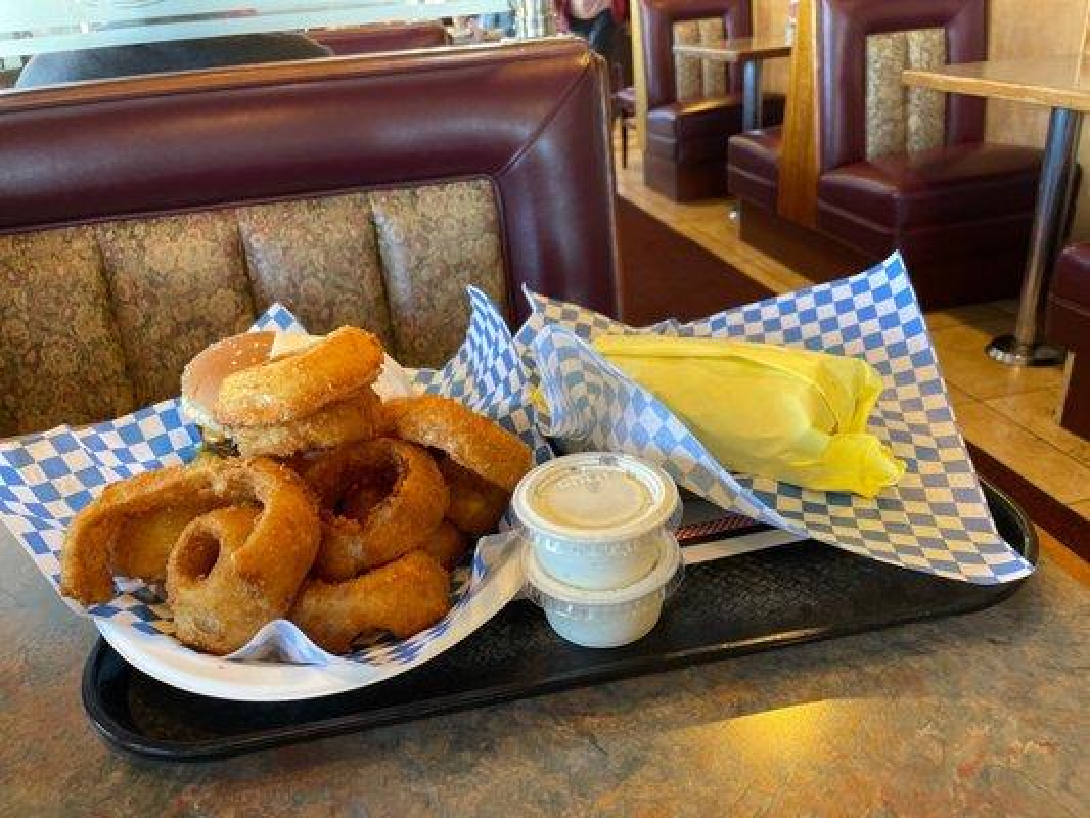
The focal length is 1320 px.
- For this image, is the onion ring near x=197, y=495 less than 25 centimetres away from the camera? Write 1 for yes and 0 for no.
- 0
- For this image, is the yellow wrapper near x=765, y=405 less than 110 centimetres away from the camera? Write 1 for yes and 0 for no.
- 1
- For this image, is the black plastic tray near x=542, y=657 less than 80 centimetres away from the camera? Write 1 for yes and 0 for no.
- 1
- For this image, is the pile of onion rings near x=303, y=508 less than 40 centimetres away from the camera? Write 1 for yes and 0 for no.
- 0
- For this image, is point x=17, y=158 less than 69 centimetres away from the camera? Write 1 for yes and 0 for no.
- 0
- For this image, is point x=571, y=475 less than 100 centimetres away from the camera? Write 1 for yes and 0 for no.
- 1
